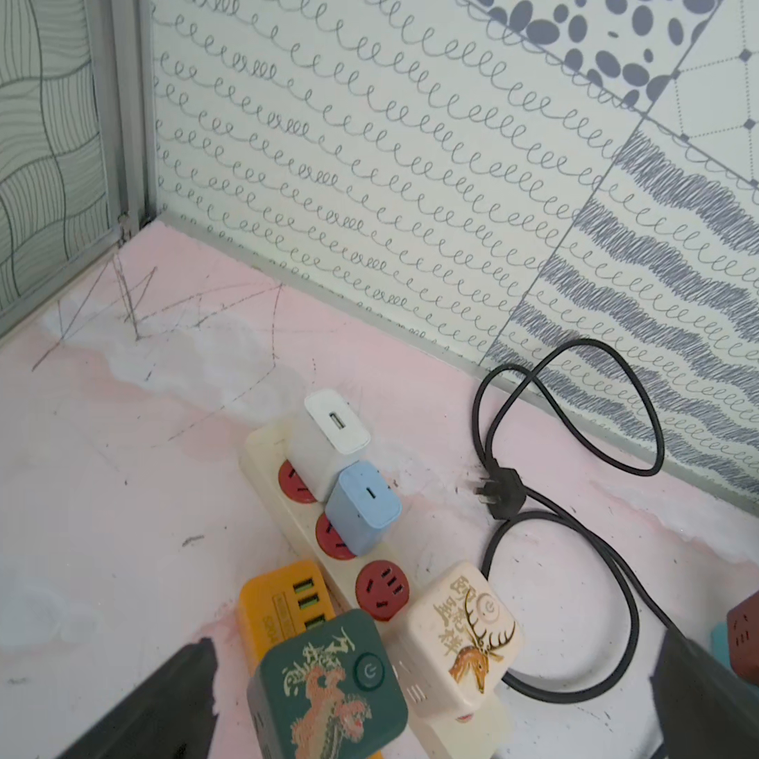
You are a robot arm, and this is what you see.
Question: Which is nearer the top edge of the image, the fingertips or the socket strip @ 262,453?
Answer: The socket strip @ 262,453.

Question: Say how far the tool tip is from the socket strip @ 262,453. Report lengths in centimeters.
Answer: 27.0 centimeters.

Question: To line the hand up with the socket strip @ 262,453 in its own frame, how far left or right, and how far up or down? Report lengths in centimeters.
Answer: Left 12.6 centimeters / down 9.1 centimeters.

